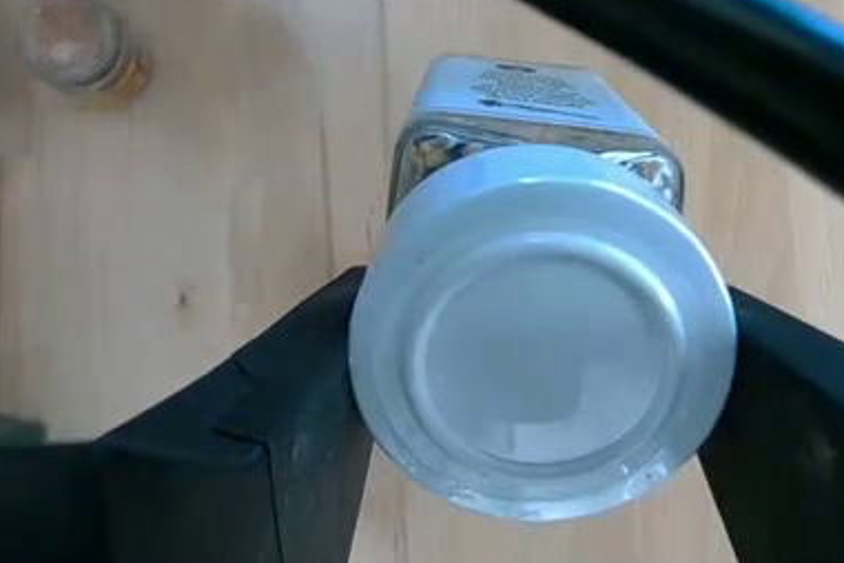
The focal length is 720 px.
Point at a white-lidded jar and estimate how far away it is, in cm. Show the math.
Position in the image: (543, 333)
Edges: (378, 254), (714, 422)
Size in the image = √((714 - 378)² + (422 - 254)²) = 376 px
Actual size ≈ 4.5 cm
Distance = focal length × actual size / size in the image = 720 × 4.5 / 376 = 8.6 cm
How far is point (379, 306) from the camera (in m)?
0.080
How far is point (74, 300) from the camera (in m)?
0.325
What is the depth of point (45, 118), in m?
0.333
